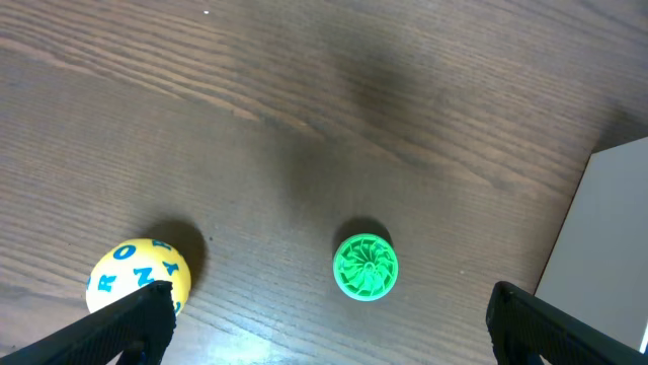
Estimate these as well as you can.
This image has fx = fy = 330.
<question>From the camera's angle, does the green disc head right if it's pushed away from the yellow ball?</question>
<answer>yes</answer>
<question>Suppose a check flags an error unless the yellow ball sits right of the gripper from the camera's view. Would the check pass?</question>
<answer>no</answer>
